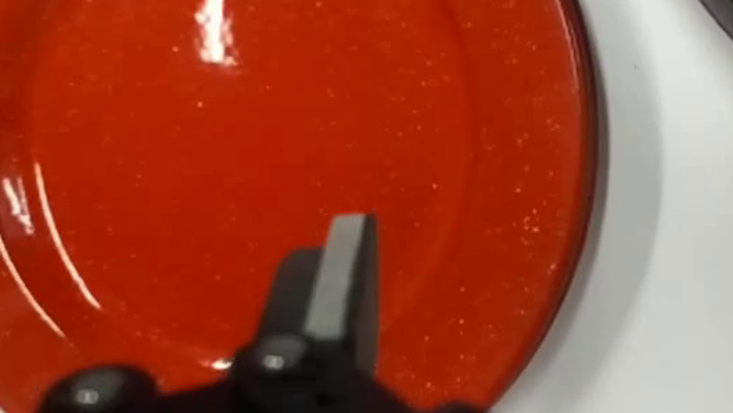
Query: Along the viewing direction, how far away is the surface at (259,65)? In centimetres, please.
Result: Around 35.9 cm.
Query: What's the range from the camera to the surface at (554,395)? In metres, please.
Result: It's 0.341 m away.
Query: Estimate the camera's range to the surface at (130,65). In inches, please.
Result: I'd say 14.9 in.
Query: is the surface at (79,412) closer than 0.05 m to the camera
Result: No
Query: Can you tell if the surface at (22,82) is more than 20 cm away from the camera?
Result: Yes
